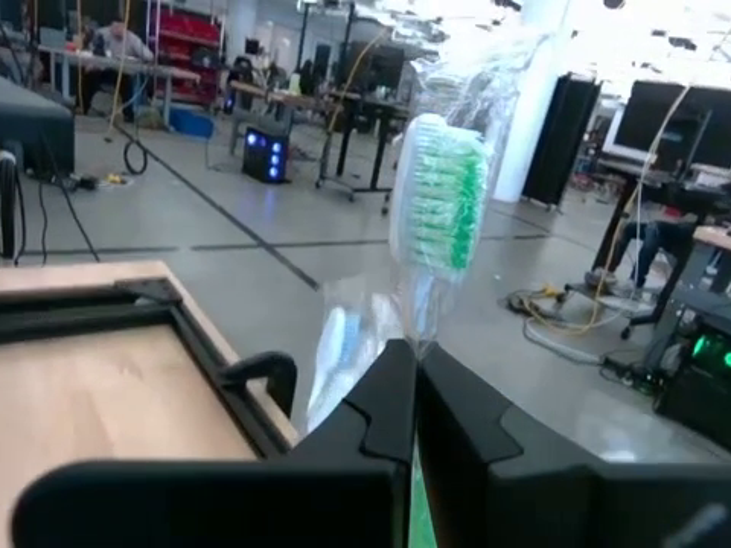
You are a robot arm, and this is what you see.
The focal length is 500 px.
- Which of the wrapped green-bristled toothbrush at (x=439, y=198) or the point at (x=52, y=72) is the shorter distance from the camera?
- the wrapped green-bristled toothbrush at (x=439, y=198)
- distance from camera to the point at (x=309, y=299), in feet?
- approximately 8.8 ft
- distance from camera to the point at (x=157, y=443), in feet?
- approximately 1.3 ft
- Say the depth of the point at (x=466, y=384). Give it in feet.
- approximately 0.3 ft
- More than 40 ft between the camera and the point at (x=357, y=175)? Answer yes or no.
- no
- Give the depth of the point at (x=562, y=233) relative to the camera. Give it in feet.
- approximately 17.7 ft
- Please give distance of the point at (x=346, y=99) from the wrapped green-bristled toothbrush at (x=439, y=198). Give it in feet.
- approximately 16.4 ft
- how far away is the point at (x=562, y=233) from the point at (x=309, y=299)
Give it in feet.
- approximately 12.1 ft
